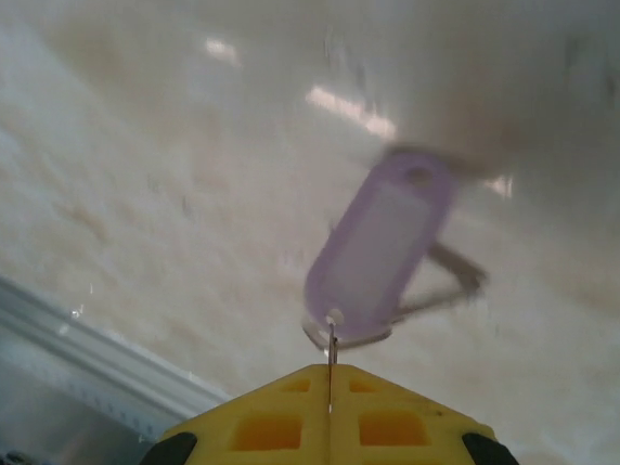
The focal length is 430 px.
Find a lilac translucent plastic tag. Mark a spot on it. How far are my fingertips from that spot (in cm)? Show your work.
Where the fingertips would meet: at (331, 387), depth ≈ 9.3 cm
Lilac translucent plastic tag: at (361, 273), depth ≈ 12.2 cm
Forward = object depth - fingertip depth = 12.2 - 9.3 = 2.9 cm
Right of the fingertips ≈ 0.9 cm
Down from the fingertips ≈ -2.2 cm
Total distance = √(forward² + right² + down²) = √(2.9² + 0.9² + (-2.2)²) = 3.7 cm
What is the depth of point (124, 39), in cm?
11.7
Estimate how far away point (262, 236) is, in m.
0.146
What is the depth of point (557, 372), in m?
0.136
